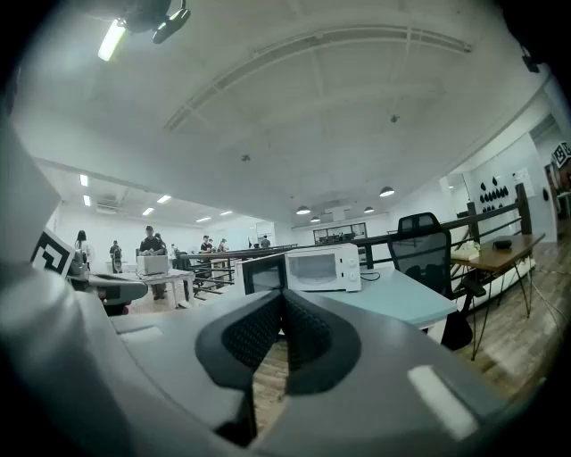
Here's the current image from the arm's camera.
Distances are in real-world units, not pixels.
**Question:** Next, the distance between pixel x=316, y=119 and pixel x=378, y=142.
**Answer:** 1.72 m

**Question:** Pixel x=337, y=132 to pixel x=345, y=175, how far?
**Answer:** 1.71 m

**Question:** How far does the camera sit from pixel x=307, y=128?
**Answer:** 2.56 m

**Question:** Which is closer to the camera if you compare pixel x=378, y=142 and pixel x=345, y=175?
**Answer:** Pixel x=378, y=142

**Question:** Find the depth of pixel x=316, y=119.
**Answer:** 2.33 m

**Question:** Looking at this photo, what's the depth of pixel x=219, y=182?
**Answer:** 3.07 m

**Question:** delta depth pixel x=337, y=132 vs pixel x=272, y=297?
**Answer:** 2.51 m

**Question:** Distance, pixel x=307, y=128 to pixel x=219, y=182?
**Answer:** 2.40 m

